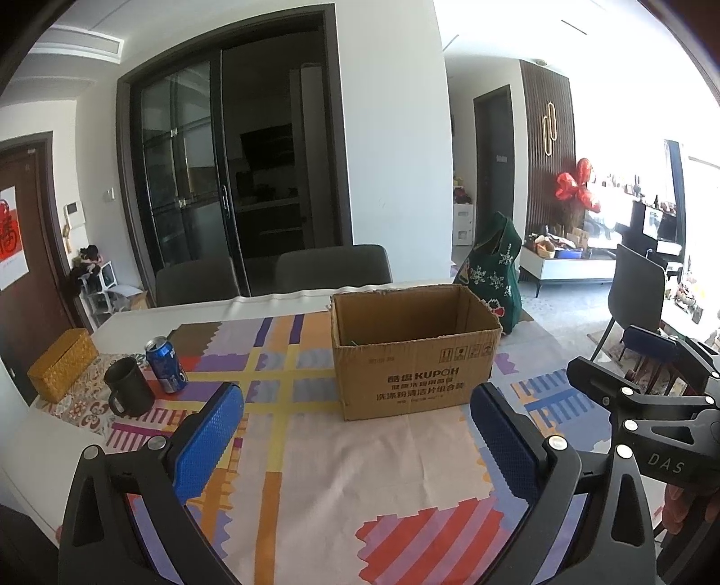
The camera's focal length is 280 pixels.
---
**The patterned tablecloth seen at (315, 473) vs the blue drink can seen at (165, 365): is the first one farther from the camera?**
Nope.

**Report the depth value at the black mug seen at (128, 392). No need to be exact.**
0.37 meters.

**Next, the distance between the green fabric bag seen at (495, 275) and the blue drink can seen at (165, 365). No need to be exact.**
0.68 meters.

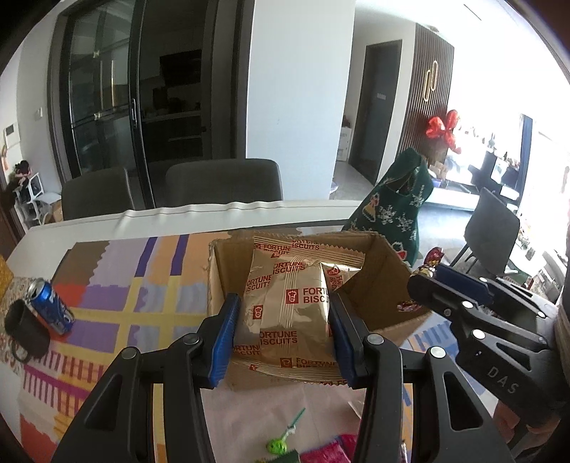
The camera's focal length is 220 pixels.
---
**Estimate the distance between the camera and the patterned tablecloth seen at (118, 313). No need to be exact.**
0.30 meters.

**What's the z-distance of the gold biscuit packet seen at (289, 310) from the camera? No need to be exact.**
0.09 meters.

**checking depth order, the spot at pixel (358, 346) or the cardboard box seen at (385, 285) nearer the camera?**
The spot at pixel (358, 346).

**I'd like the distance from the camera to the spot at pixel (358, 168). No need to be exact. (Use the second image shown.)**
3.23 meters.

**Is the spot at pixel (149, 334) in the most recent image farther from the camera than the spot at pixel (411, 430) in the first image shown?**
Nope.

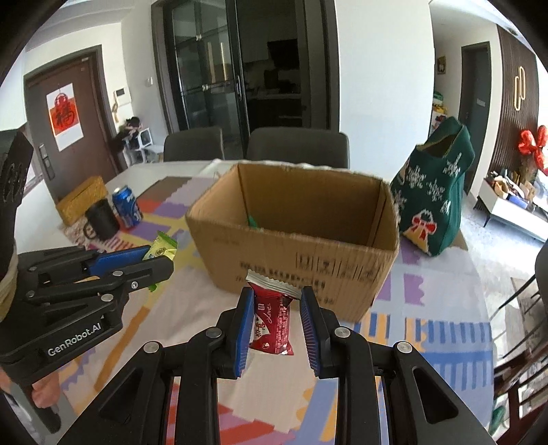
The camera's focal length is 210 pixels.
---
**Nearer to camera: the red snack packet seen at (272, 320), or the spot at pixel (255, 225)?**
The red snack packet seen at (272, 320).

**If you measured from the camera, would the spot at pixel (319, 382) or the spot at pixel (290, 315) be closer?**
The spot at pixel (319, 382).

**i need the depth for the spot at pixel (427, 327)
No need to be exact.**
0.24 meters.

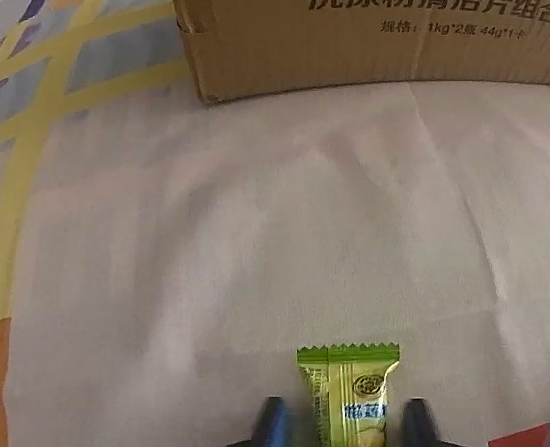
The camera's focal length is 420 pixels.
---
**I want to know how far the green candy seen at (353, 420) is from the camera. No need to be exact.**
0.10 meters.

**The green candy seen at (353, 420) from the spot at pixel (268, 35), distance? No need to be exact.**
0.15 meters.

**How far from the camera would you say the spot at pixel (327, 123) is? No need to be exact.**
0.18 meters.

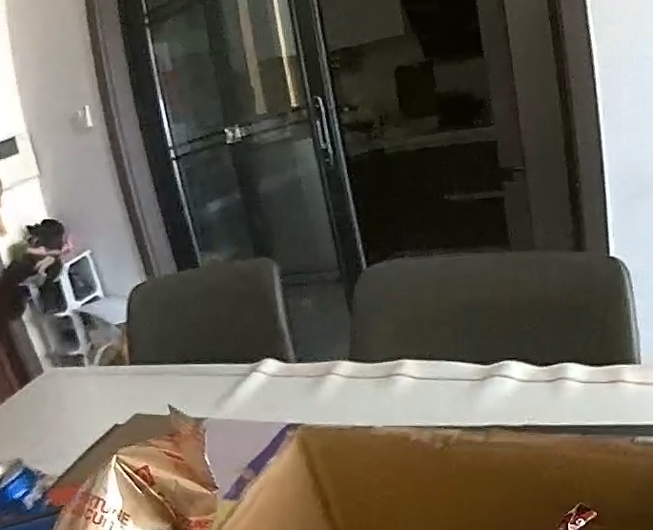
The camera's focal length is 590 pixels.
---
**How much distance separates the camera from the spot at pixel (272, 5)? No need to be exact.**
1.65 meters.

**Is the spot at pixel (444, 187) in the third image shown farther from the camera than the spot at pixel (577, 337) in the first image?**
Nope.

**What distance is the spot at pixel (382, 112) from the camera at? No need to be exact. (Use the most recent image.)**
3.78 meters.

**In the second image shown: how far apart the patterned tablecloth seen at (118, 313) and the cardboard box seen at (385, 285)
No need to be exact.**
0.46 meters.

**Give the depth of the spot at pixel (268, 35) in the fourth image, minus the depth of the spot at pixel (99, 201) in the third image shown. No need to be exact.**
-0.28 meters.

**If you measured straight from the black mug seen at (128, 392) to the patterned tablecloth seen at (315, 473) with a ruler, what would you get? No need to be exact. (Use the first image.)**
0.38 meters.

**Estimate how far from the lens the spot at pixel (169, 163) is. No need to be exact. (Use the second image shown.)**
2.82 meters.

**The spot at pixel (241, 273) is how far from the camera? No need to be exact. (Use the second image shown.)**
0.29 meters.

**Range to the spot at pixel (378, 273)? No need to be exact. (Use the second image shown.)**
0.30 meters.

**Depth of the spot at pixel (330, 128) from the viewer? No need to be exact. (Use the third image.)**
1.23 meters.

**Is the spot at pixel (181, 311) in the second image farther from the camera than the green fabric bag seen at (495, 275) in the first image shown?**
Nope.

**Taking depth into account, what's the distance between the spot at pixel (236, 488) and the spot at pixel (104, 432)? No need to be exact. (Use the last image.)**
0.33 meters.

